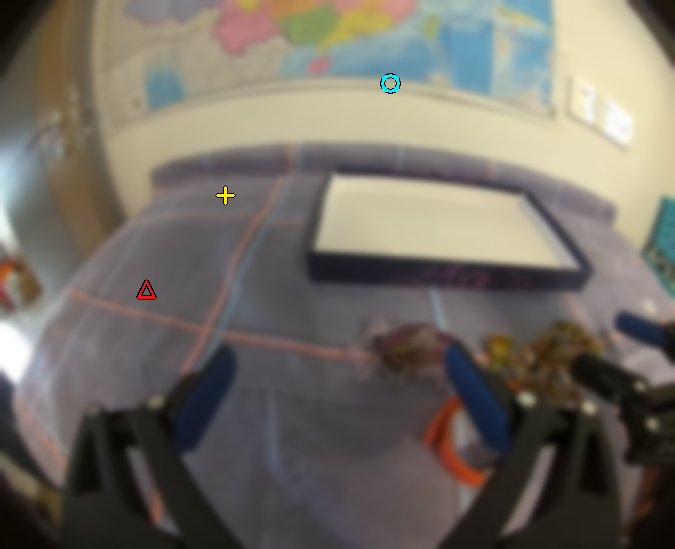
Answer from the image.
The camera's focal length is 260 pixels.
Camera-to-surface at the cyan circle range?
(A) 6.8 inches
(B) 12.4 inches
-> B
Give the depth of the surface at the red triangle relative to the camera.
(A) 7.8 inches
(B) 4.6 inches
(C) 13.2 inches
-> A
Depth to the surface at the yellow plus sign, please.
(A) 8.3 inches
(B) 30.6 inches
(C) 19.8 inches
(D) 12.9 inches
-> D
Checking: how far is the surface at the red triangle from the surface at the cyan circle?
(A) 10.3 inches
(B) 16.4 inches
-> B
